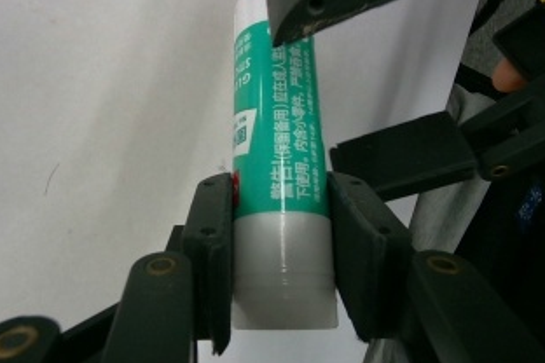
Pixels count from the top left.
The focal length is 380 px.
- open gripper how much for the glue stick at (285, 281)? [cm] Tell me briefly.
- The breadth of the glue stick at (285, 281) is about 2.0 cm.
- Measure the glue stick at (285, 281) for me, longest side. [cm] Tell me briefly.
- Lengthwise, the glue stick at (285, 281) comes in at around 6.4 cm.
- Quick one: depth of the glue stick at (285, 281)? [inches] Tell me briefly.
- The distance between the lens and the glue stick at (285, 281) is 2.9 in.
